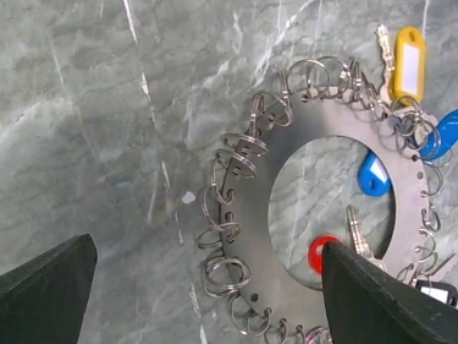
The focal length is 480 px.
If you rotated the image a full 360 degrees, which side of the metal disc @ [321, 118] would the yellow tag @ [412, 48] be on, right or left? Right.
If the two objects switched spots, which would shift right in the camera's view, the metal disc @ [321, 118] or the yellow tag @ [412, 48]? The metal disc.
